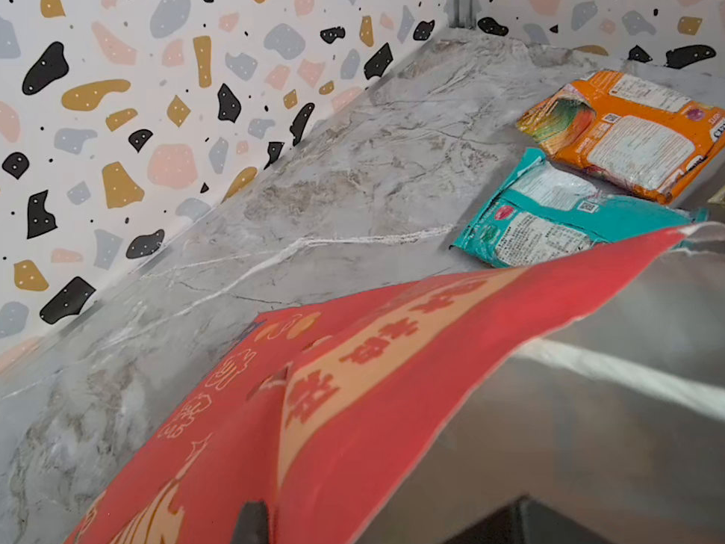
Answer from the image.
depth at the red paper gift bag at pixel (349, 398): 4.1 inches
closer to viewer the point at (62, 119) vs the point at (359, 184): the point at (62, 119)
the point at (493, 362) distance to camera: 3.9 inches
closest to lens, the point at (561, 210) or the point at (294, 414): the point at (294, 414)
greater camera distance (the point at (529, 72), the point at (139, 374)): the point at (529, 72)
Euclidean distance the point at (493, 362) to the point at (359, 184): 18.1 inches
